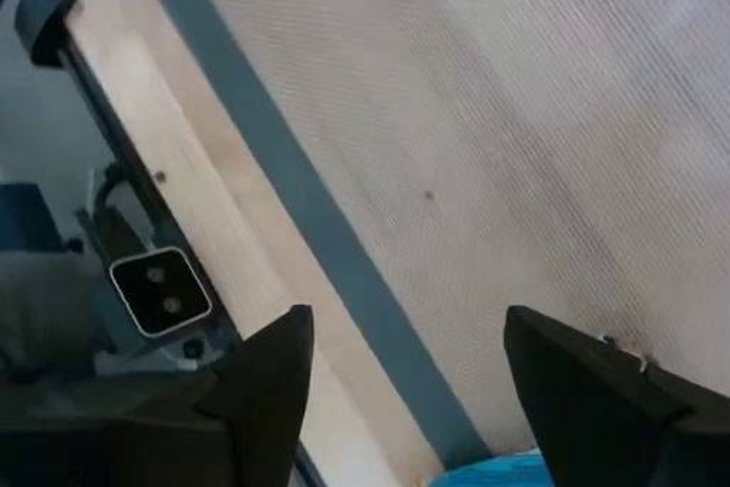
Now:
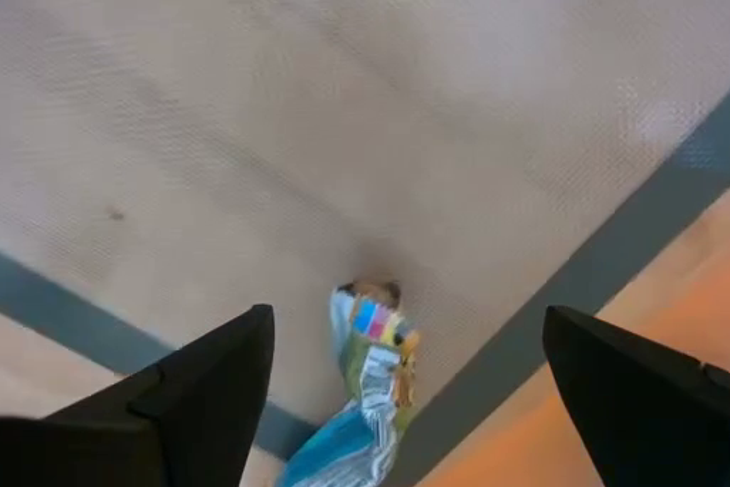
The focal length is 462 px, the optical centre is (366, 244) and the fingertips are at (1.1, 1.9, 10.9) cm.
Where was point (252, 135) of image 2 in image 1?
[570, 171]
